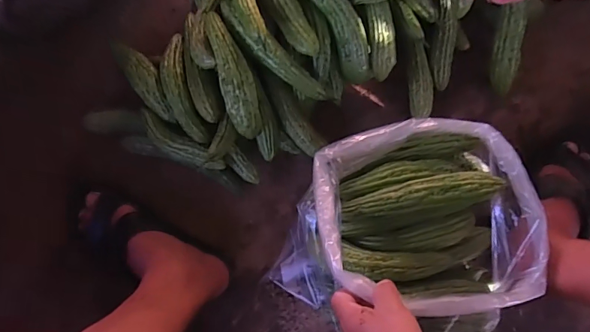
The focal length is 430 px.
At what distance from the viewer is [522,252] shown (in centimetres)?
53.7

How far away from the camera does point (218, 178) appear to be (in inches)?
25.45

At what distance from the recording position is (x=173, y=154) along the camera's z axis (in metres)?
0.614

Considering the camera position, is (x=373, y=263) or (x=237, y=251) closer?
(x=373, y=263)

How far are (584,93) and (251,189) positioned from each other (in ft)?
1.836

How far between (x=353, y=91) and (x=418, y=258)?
29.9 cm

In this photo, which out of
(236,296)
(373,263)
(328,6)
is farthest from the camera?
(236,296)

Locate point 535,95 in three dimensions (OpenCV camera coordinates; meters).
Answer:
(0.394, -0.116, 0.705)

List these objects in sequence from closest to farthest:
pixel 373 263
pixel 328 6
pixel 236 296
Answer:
pixel 373 263, pixel 328 6, pixel 236 296

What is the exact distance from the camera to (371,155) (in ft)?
1.812

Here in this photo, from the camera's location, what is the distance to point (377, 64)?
61.7 cm

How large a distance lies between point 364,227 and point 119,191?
0.429m

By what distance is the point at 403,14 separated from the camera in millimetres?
622

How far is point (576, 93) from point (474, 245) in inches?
13.30

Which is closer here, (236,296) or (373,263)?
(373,263)

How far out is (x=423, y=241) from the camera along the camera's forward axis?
1.798 ft

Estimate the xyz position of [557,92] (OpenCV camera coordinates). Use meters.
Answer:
(0.430, -0.120, 0.706)

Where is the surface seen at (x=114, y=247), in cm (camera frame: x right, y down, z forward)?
(-26.1, 11.8, 61.0)

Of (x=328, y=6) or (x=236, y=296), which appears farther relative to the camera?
(x=236, y=296)

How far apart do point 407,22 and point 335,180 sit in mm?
264

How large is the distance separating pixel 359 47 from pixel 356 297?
0.341 metres

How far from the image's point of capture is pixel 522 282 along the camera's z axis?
1.750 feet

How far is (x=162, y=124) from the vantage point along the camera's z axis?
627 millimetres
